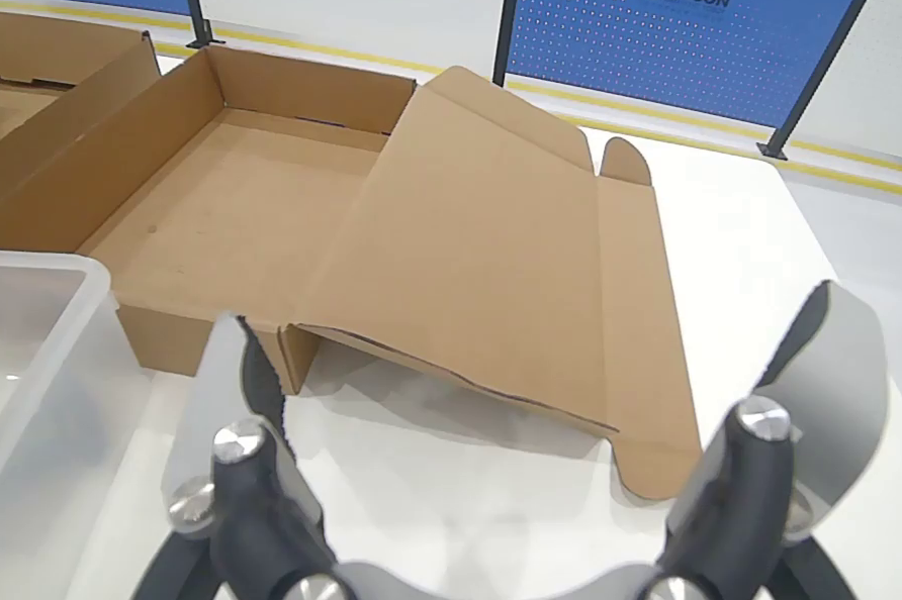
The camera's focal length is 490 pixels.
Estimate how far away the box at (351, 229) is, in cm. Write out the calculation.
Real size ≈ 47.8 cm
Endpoints: (57, 152), (675, 315)
Size in pixels = √((675 − 57)² + (315 − 152)²) = 639 px
Depth = focal length × real size / size in pixels = 490 × 47.8 / 639 = 36.7 cm
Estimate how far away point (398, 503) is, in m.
0.265
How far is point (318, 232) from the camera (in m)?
0.395
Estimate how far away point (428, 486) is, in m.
0.274
